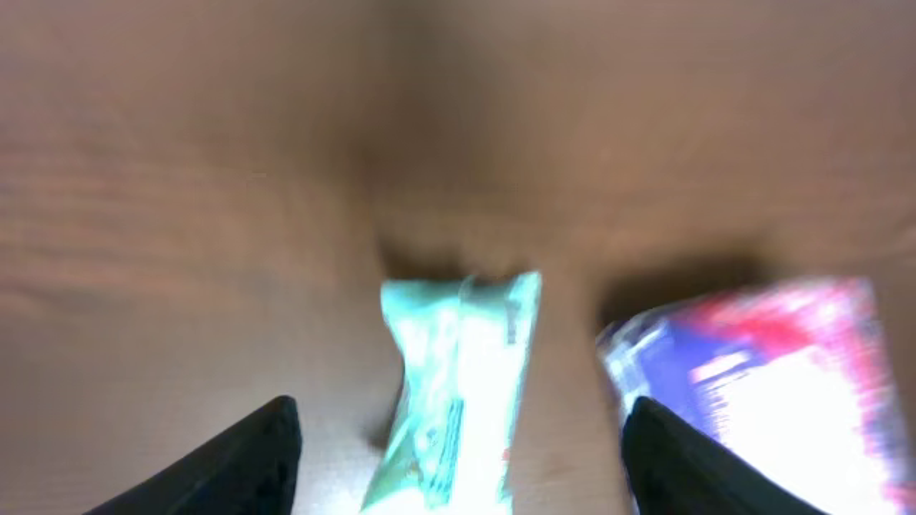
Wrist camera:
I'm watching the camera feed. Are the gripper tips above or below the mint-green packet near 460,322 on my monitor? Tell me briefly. In the picture, the gripper tips are below the mint-green packet near 460,322.
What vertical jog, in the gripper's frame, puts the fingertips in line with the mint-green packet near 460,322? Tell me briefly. Move the gripper 39 mm down.
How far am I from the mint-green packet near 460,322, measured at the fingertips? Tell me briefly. Roughly 102 mm.
